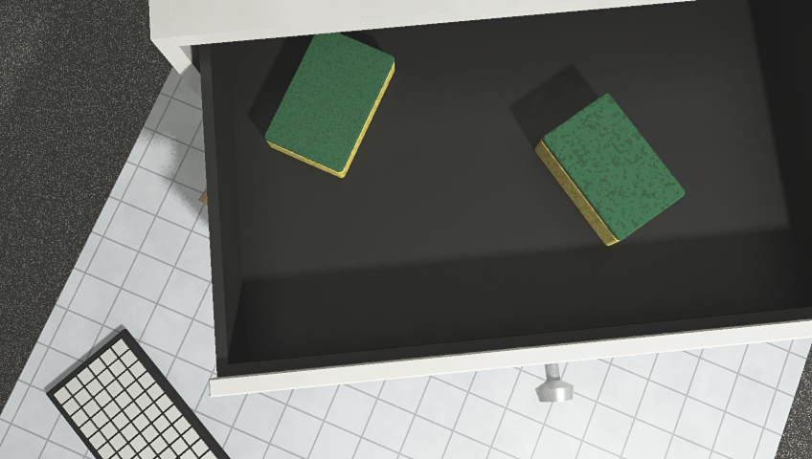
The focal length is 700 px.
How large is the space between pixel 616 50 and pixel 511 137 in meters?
0.116

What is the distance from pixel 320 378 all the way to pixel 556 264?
0.211 meters

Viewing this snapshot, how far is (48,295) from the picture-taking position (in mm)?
1612

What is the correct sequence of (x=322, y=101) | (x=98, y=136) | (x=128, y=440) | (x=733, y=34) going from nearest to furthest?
(x=322, y=101) < (x=733, y=34) < (x=128, y=440) < (x=98, y=136)

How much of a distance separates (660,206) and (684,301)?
8.3 cm

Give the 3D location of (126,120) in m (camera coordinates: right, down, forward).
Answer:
(-0.671, -0.263, 1.678)

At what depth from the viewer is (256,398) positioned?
93.6cm

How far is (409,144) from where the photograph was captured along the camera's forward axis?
22.34 inches

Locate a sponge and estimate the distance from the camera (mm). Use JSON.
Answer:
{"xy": [608, 169], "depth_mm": 528}

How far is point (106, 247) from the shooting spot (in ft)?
3.171

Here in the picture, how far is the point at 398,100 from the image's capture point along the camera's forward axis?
0.573 m

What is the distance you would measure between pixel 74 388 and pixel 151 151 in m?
0.337

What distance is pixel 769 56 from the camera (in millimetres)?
581

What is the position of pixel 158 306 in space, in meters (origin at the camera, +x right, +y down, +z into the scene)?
(-0.338, 0.105, 0.954)

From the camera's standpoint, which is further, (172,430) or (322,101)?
(172,430)

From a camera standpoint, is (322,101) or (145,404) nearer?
(322,101)

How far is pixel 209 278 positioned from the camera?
3.151ft

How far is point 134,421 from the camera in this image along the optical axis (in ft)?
3.000
